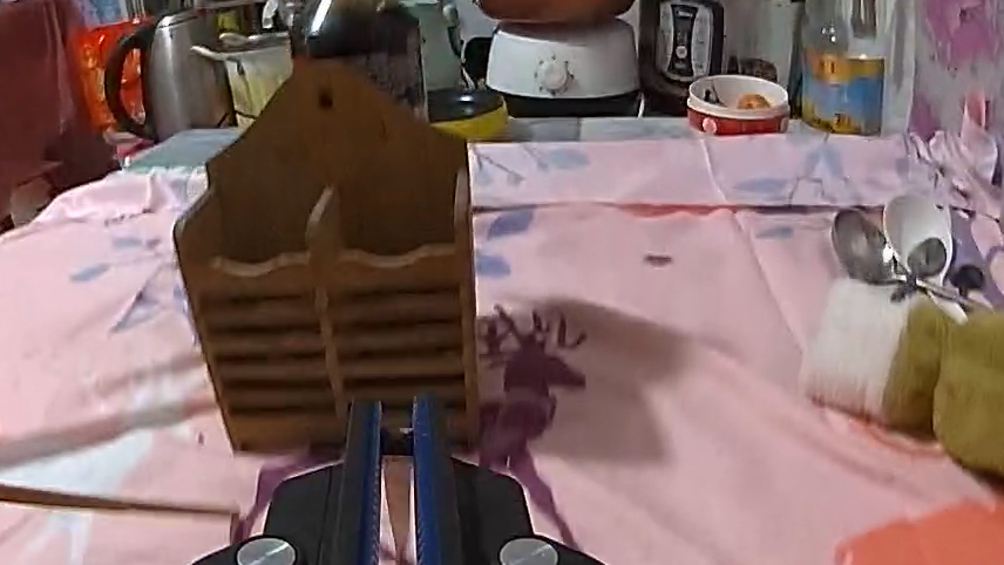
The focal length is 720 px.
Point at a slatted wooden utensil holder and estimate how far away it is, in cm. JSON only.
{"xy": [324, 251], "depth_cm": 34.0}
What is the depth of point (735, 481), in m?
0.308
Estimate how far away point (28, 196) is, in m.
2.025
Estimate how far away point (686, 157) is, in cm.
67.8
